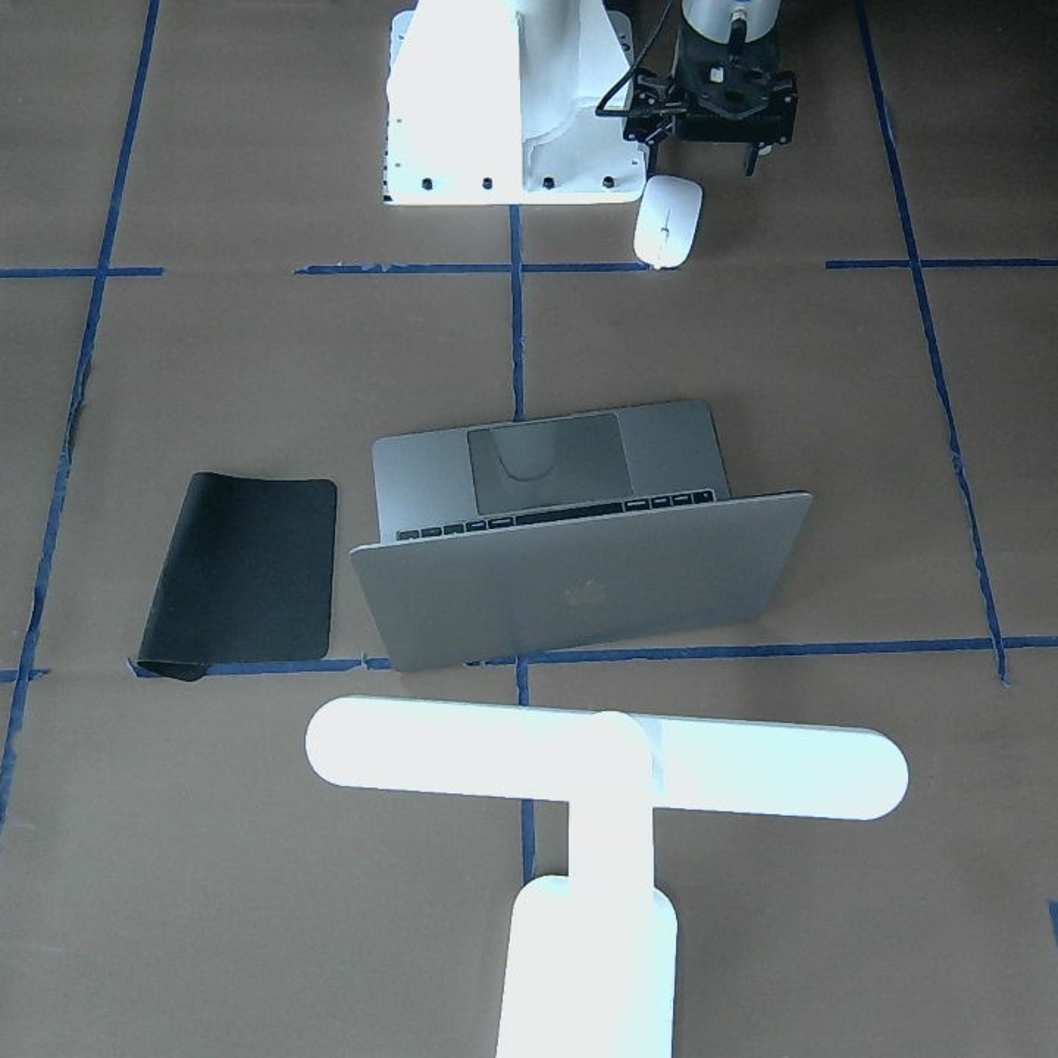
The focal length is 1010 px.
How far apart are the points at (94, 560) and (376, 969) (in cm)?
41.1
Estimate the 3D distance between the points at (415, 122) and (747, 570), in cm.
62.2
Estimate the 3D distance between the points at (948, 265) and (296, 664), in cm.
73.4
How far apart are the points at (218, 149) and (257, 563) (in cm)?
47.2
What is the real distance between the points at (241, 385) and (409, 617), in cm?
34.1
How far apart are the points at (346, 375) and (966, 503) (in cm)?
57.9
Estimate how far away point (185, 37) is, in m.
1.109
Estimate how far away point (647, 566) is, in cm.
71.5
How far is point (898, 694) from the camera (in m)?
0.841
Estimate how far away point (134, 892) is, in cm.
75.1
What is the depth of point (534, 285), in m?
0.988
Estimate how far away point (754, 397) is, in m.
0.954
